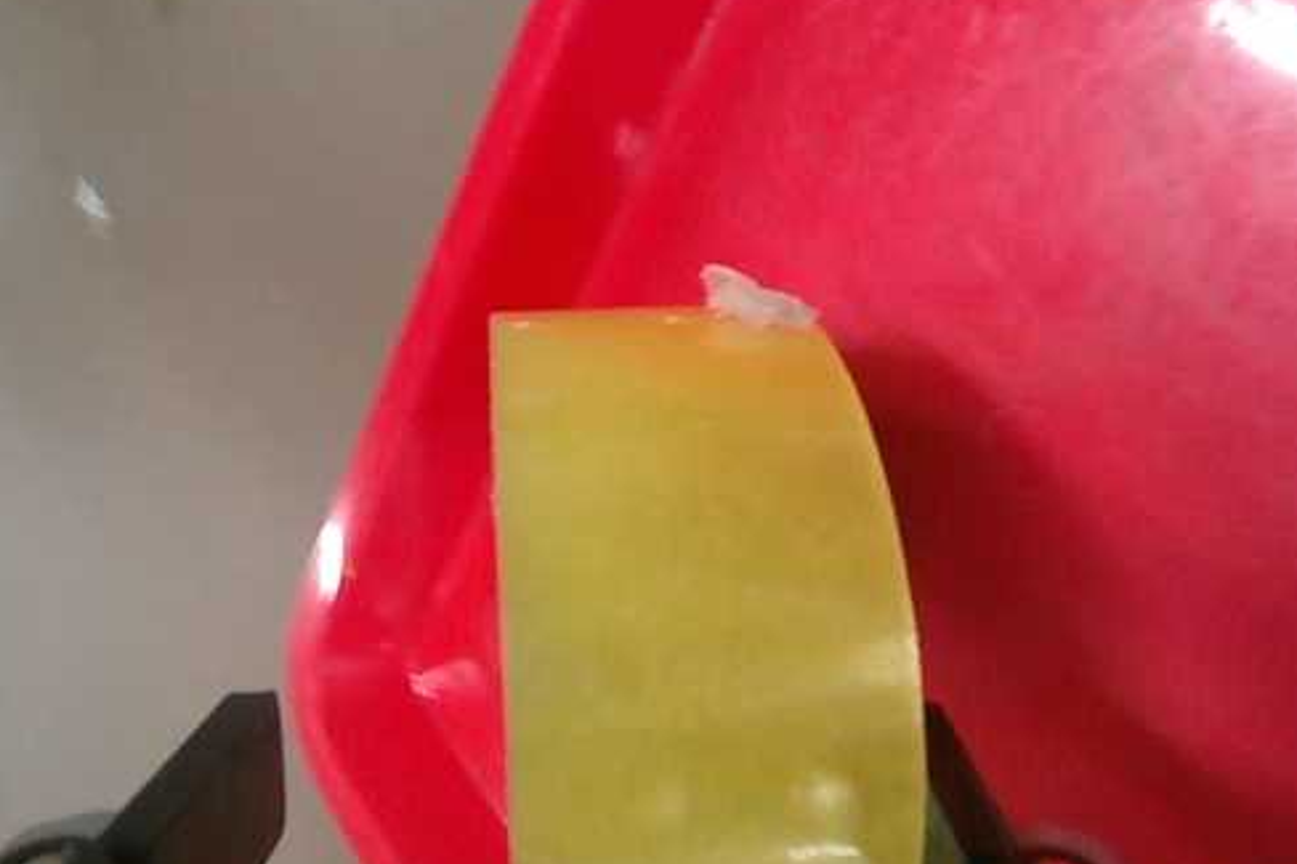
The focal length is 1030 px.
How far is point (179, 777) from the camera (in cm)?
12.4
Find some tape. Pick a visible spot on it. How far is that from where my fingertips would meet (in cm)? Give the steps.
Where the fingertips would meet: at (595, 724), depth ≈ 16.4 cm
Tape: at (710, 612), depth ≈ 12.1 cm
Ahead = object depth - fingertip depth = 12.1 - 16.4 = -4.3 cm
Right of the fingertips ≈ 1.6 cm
Down from the fingertips ≈ -2.9 cm
Straight-line distance = √(ahead² + right² + down²) = √((-4.3)² + 1.6² + (-2.9)²) = 5.4 cm
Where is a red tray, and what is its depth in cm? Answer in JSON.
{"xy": [1189, 237], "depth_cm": 16.4}
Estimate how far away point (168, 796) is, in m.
0.121
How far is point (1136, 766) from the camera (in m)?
0.171
